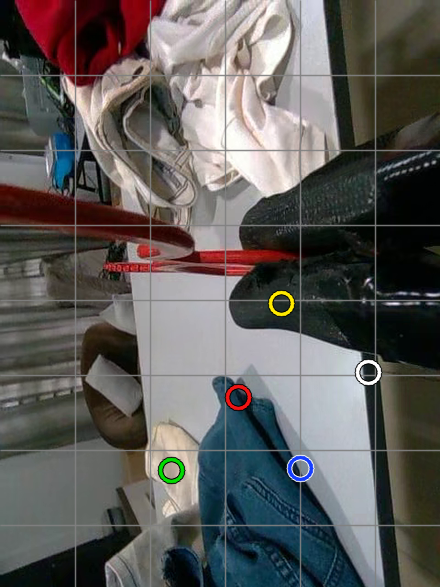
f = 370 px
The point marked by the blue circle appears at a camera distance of 34 cm.
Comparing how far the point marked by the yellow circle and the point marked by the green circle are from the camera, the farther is the point marked by the green circle.
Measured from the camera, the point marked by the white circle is 27 cm away.
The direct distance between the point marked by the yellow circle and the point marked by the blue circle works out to 32 cm.
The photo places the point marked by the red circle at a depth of 40 cm.
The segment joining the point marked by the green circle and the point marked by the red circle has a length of 32 cm.
